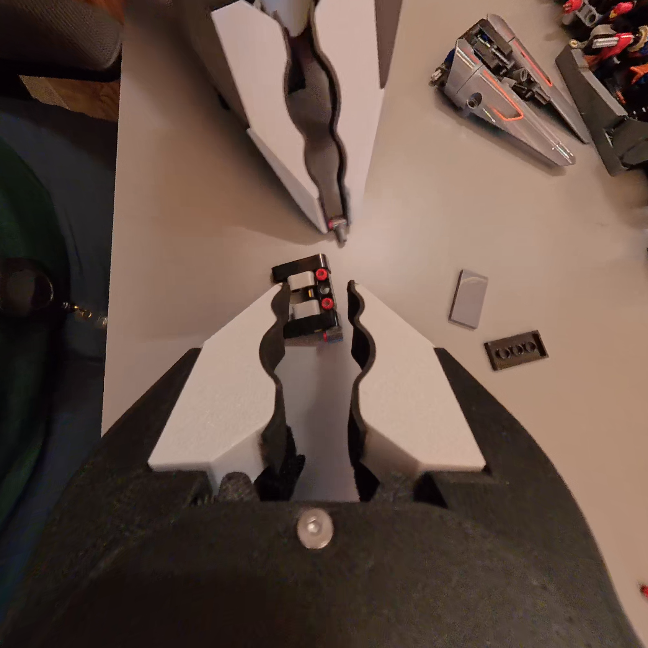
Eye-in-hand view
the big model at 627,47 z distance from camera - 20.8 cm
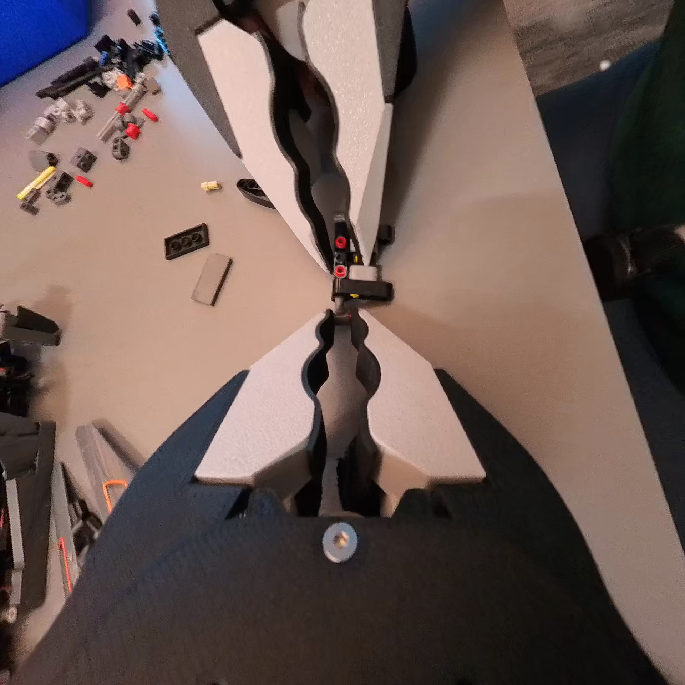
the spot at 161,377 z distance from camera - 17.6 cm
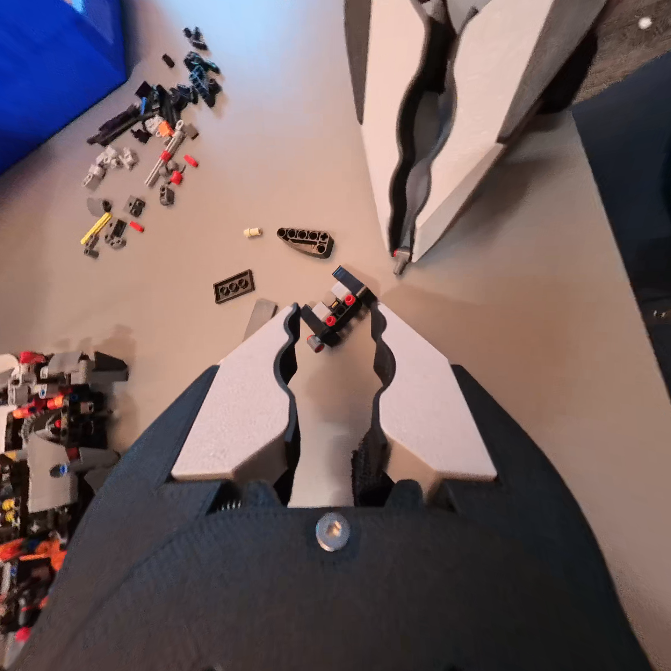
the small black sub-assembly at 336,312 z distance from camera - 16.4 cm
